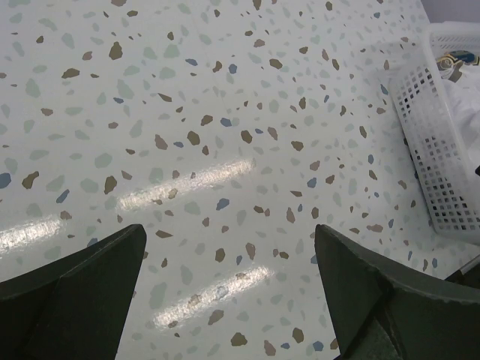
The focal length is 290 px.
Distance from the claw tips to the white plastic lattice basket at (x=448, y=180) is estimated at 0.408 meters.
